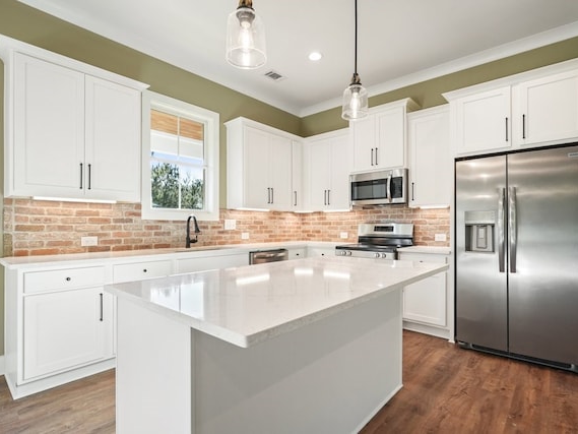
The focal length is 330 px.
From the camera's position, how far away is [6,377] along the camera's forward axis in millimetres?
2443

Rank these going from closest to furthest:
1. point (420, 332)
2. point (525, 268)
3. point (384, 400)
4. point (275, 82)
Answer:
point (384, 400) < point (525, 268) < point (420, 332) < point (275, 82)

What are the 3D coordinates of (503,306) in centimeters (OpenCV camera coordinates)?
(190, 79, 291)

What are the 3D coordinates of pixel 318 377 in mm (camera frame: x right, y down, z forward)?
(142, 774, 1576)

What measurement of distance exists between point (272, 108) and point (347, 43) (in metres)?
1.72

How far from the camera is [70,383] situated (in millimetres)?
2401

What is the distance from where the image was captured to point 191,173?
386 cm

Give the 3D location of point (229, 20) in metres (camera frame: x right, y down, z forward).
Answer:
(-0.28, -0.93, 1.54)

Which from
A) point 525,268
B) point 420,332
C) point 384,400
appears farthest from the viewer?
point 420,332

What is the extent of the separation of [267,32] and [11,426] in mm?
3521

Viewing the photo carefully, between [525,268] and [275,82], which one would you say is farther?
[275,82]

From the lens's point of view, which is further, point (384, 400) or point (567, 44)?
point (567, 44)

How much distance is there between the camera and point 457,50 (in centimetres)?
347

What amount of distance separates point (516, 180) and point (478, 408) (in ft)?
6.14

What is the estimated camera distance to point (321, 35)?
3.18 m

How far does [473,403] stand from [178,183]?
3350mm

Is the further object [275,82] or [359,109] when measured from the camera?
[275,82]

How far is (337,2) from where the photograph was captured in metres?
2.69

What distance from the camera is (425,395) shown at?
226 centimetres

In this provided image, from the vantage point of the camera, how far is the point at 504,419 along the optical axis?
200cm

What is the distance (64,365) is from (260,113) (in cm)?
361

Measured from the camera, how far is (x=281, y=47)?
3394mm

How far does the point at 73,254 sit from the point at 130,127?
1.21 meters
